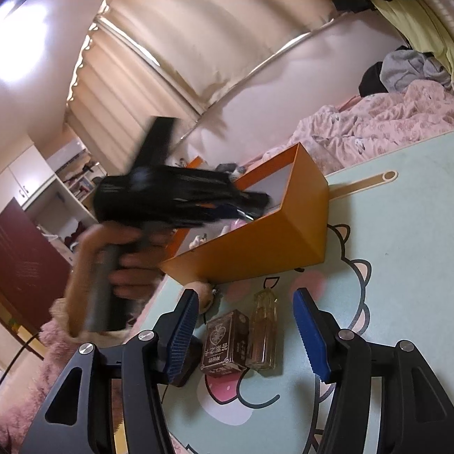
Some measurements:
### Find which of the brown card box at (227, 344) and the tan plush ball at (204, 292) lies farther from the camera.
the tan plush ball

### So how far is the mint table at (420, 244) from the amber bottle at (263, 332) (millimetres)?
136 mm

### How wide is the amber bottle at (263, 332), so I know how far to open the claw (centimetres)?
2.2 cm

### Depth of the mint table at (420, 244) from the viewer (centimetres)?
11.8 cm

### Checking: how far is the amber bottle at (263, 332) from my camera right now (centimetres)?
15.2 cm

